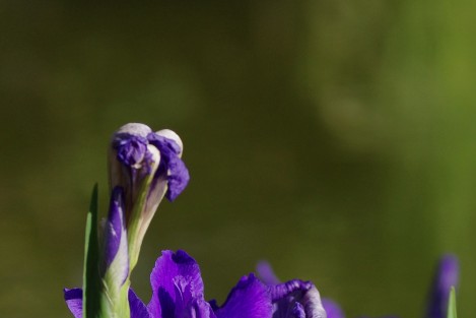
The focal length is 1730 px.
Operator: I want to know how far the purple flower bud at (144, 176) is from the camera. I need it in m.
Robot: Around 0.609 meters.
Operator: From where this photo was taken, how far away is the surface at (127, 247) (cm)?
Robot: That's 60.8 centimeters.
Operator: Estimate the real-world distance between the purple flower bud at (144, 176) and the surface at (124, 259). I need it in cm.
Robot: Straight line: 3.1 centimeters.
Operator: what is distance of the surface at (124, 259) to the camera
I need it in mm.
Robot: Estimated at 601 millimeters.
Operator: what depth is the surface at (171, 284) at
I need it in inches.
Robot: The depth is 25.8 inches.
